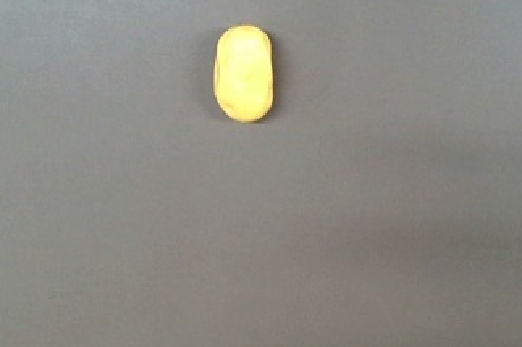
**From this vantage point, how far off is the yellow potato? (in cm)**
58.5 cm

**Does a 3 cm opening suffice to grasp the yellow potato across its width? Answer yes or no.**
No

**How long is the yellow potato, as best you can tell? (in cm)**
9.1 cm

